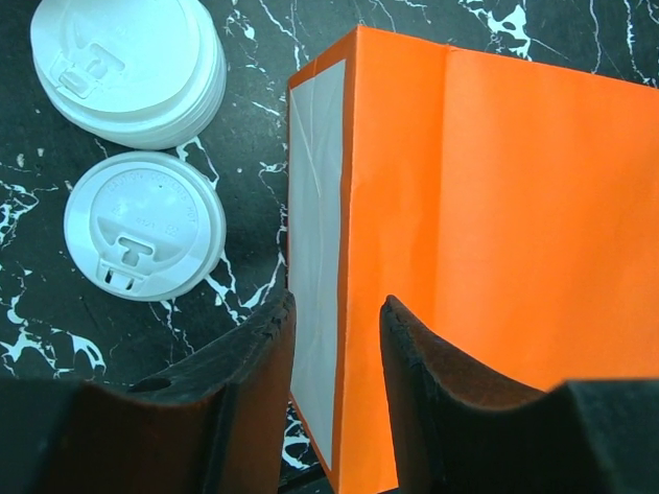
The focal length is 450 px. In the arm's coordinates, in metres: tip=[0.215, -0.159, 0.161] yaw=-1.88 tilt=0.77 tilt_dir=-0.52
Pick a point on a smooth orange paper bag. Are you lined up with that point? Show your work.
Smooth orange paper bag: at (502, 175)
Spot straight below the gripper: (305, 262)
Error right in the picture ≈ 0.094 m
Error up in the picture ≈ 0.043 m
Picture right, in the arm's axes = (cos(yaw), sin(yaw)) = (cos(-1.88), sin(-1.88)) = (-0.304, -0.953)
Picture up, in the arm's axes = (-sin(yaw), cos(yaw)) = (0.953, -0.304)
Move = error right · picture right + error up · picture up = 0.094 · (-0.304, -0.953) + 0.043 · (0.953, -0.304) = (0.012, -0.103) m
New position = tip + move = (0.215, -0.159) + (0.012, -0.103) = (0.227, -0.262) m
Distance to move = √(0.012² + (-0.103)²) = 0.104 m
Lined up (within 0.02 m)? 0.104 ≥ 0.02, so no
